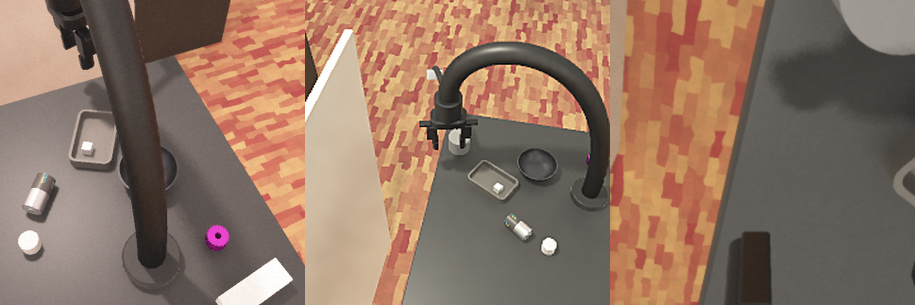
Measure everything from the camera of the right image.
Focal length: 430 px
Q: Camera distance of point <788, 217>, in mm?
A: Estimated at 280 mm.
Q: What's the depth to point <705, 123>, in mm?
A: 1283 mm.
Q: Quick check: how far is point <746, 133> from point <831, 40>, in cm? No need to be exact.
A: That's roughly 7 cm.
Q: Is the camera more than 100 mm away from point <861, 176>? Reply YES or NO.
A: YES.
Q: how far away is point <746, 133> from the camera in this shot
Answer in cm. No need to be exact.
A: Depth: 24 cm.
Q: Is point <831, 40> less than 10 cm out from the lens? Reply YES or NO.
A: NO.
